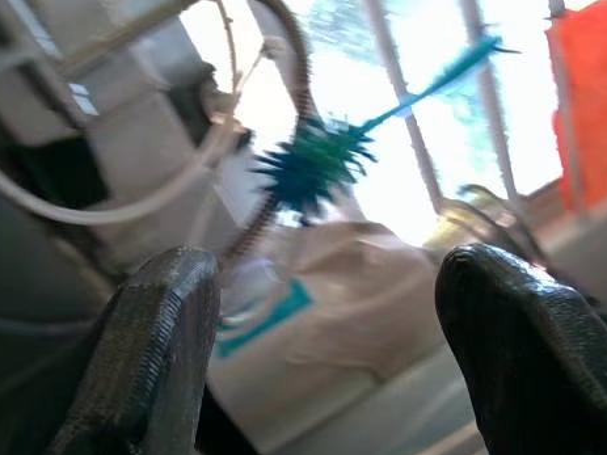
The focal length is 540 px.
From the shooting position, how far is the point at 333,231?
523mm

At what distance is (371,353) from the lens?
45.6cm

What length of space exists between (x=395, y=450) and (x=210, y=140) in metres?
0.307

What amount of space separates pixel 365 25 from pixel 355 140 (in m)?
0.248

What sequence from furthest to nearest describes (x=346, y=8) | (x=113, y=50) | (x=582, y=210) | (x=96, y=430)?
(x=582, y=210)
(x=346, y=8)
(x=113, y=50)
(x=96, y=430)

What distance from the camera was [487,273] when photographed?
85 millimetres

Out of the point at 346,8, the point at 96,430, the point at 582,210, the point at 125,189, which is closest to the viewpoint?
the point at 96,430

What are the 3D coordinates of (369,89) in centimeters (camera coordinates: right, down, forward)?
(7.3, -15.5, 59.4)

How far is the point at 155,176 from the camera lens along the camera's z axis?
48.9cm

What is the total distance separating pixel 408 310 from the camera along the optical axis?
0.474 m

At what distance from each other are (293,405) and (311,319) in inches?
2.94

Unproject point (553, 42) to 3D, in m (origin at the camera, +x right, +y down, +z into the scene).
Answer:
(0.293, -0.217, 0.622)

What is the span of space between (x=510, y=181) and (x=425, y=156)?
0.466 ft

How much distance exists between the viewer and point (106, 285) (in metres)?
0.467

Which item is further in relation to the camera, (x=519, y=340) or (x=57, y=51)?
(x=57, y=51)

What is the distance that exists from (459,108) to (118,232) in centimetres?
40.7

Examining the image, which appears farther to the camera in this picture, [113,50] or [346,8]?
[346,8]

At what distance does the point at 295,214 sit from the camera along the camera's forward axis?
0.359 metres

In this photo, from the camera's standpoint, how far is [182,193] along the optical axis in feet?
1.685

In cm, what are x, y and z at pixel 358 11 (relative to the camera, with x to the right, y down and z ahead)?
(5.7, -22.6, 55.1)

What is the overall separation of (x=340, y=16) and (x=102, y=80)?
262 millimetres

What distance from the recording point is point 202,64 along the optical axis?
520mm

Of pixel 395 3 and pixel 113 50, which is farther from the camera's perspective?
pixel 395 3
